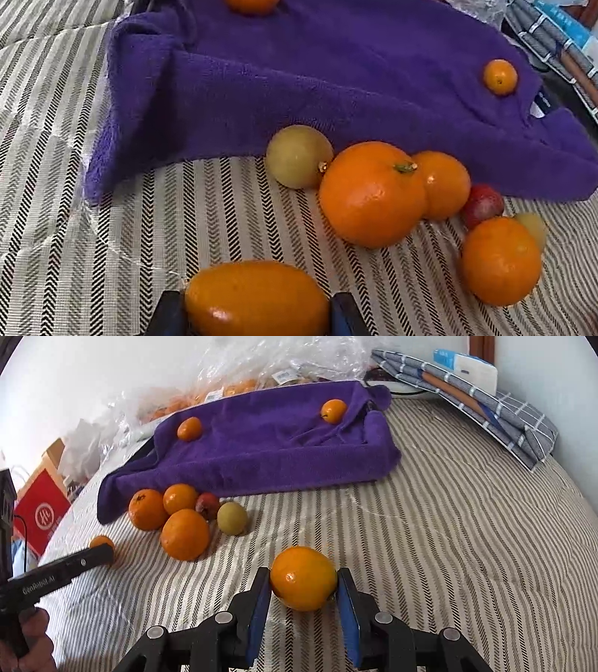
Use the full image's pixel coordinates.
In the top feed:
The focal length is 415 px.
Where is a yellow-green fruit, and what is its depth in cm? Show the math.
Pixel: (299, 156)
Edges: (282, 184), (312, 128)
Size in pixels = √((312 − 282)² + (184 − 128)²) = 64 px
Real size ≈ 2.6 cm
Depth = focal length × real size / size in pixels = 415 × 2.6 / 64 = 16.9 cm
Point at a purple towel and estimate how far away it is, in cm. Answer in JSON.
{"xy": [331, 67], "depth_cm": 23.9}
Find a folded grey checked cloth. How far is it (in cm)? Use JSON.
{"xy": [594, 94], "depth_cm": 33.8}
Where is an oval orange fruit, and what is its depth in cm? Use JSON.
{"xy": [257, 313], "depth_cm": 10.6}
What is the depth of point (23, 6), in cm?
21.8
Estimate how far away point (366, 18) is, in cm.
31.4
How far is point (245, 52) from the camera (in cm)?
22.7
